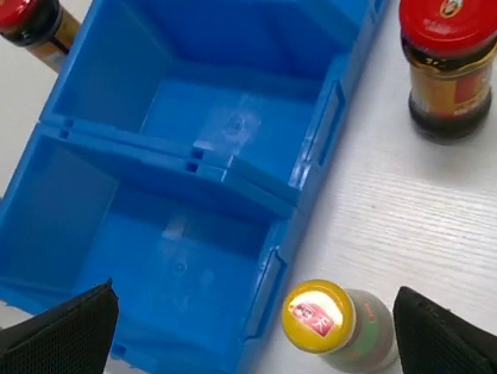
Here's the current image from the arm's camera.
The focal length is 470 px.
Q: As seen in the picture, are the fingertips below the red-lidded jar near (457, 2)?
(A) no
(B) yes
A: B
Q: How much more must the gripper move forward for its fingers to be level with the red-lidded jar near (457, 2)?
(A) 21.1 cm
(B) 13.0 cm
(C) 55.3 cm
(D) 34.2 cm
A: A
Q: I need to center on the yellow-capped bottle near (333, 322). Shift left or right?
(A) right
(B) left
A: A
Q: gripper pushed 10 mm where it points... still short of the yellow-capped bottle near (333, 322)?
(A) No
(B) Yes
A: B
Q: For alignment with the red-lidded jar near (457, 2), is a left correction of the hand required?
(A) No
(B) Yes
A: A
